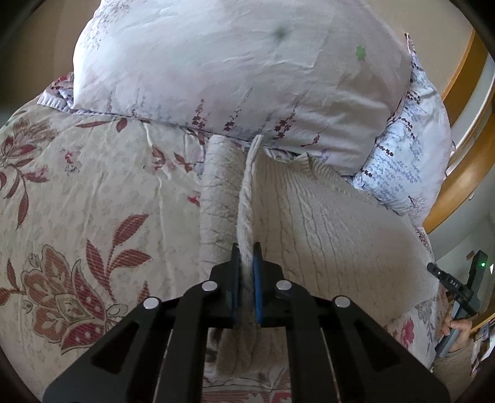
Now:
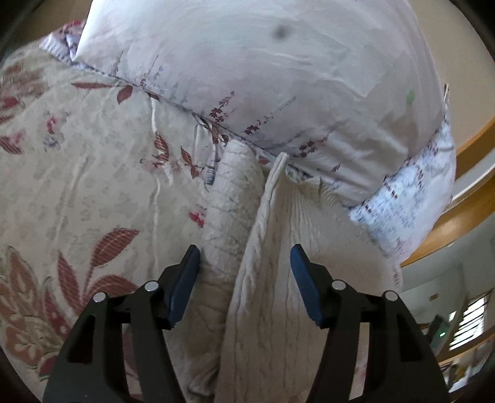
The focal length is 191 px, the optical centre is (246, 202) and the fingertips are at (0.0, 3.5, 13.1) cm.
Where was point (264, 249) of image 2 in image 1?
[254, 208]
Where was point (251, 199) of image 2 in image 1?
[235, 174]
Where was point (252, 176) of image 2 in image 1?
[232, 157]
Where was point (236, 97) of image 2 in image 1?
[206, 103]
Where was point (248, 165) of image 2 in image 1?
[227, 150]
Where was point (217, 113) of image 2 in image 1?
[198, 120]
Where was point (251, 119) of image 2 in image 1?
[225, 117]
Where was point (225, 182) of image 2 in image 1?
[210, 166]
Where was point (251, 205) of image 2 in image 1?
[235, 179]
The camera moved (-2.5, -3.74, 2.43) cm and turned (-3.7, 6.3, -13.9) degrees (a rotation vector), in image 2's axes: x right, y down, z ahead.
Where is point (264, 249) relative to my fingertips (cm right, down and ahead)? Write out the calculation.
Same point in image 1: (254, 208)
Lens distortion: small
Without the rotation = (254, 208) rotated by (3.7, -6.3, 13.9) degrees = (233, 195)
Shift in y = 195 - 249 = -54 px
Pixels from centre = 195 - 202 = -7 px
Depth = (focal length · move down - pixels from centre · move ahead) / shift = (191 · (-3.74) - (-7) · 2.43) / (-54) = (-714.34 - (-17.01)) / (-54) = -697.33 / (-54) = 12.9 cm
Right of the camera = (x - centre x) · depth / focal length = (264 - 246) · 12.9 / 191 = 1.2 cm
Down from the camera = (y - centre y) · depth / focal length = (249 - 202) · 12.9 / 191 = 3.2 cm
From the fingertips = (right, down, depth) - fingertips = (1.2, 3.2, 12.9) - (0.0, 3.5, 13.1) = (1.2, -0.3, -0.2) cm
Is that point where the fingertips would close? yes
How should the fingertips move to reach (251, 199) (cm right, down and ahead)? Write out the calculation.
Same point in image 1: (235, 174)
Lens distortion: small
Without the rotation = (235, 174) rotated by (3.7, -6.3, 13.9) degrees = (222, 157)
Shift in y = 157 - 199 = -42 px
Pixels from centre = 157 - 202 = -45 px
Depth = (focal length · move down - pixels from centre · move ahead) / shift = (191 · (-3.74) - (-45) · 2.43) / (-42) = (-714.34 - (-109.35)) / (-42) = -604.99 / (-42) = 14.4 cm
Right of the camera = (x - centre x) · depth / focal length = (251 - 246) · 14.4 / 191 = 0.4 cm
Down from the camera = (y - centre y) · depth / focal length = (199 - 202) · 14.4 / 191 = -0.2 cm
From the fingertips = (right, down, depth) - fingertips = (0.4, -0.2, 14.4) - (0.0, 3.5, 13.1) = (0.4, -3.7, 1.3) cm
Is that point where the fingertips would close? no
